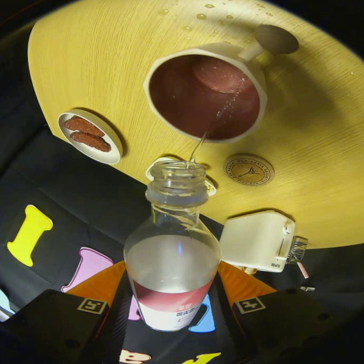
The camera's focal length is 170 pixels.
the small white plate at x=90, y=136 distance from the spot at pixel x=312, y=187: 50.7 cm
the white cup at x=207, y=95/the small white plate at x=90, y=136 farther from lens: the small white plate
nearer to lens (the spot at pixel x=307, y=133 / the round wooden coaster at x=248, y=170): the spot at pixel x=307, y=133
